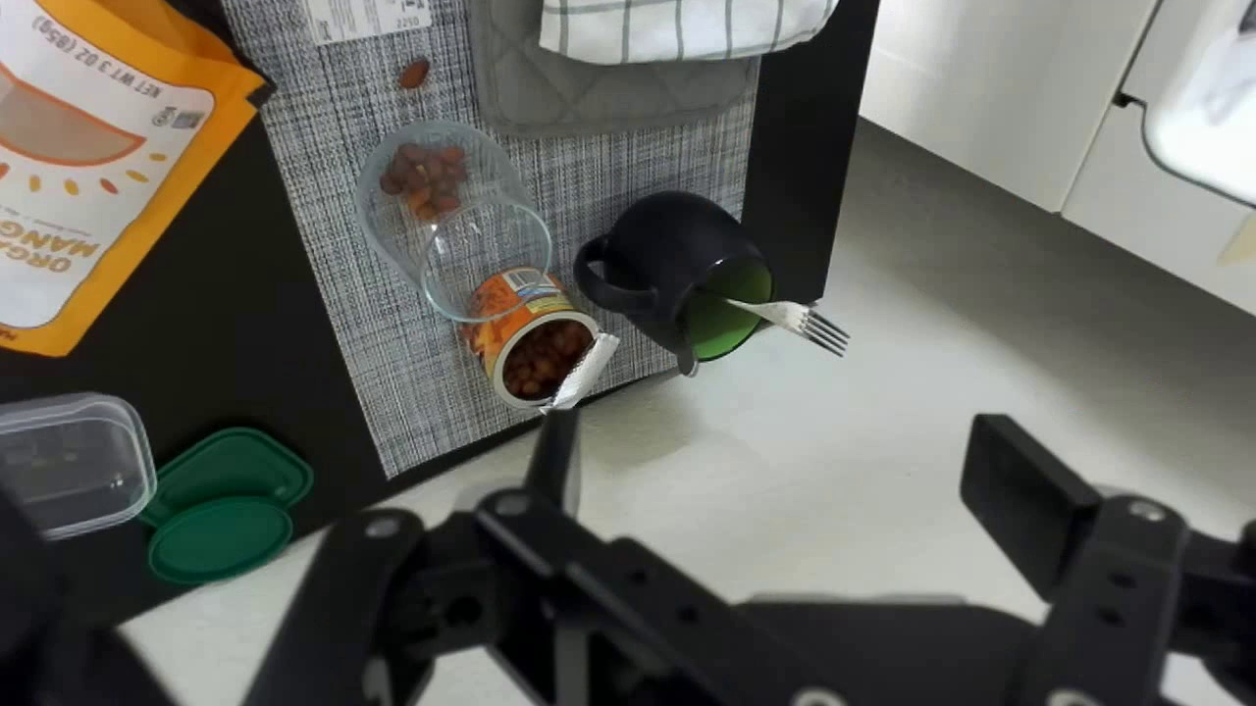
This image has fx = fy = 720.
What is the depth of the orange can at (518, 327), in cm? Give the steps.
True span ~ 9.0 cm
Edges: (480, 287), (565, 377)
Span in pixels = sqrt((565 - 480)**2 + (377 - 287)**2) = 124 px
Distance = focal length * true span / span in pixels = 720 * 9.0 / 124 = 52.3 cm
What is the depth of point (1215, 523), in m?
0.57
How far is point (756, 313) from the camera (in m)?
0.51
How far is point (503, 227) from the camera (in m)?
0.48
